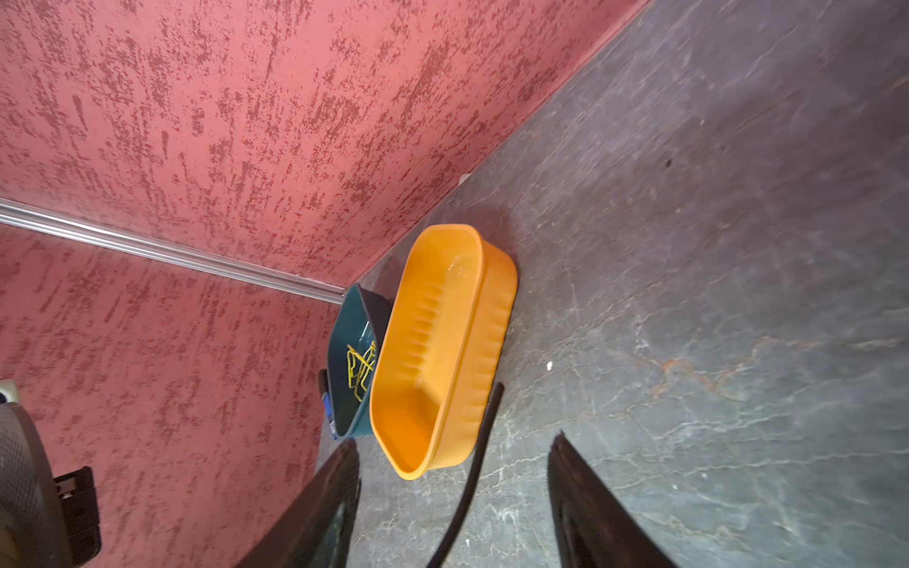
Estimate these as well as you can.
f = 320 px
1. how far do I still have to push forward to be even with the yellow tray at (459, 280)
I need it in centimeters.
31
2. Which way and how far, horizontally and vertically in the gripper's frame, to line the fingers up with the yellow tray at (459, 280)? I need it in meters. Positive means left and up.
-0.02, -0.11
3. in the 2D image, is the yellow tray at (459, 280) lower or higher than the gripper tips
higher
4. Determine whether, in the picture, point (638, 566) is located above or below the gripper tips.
below
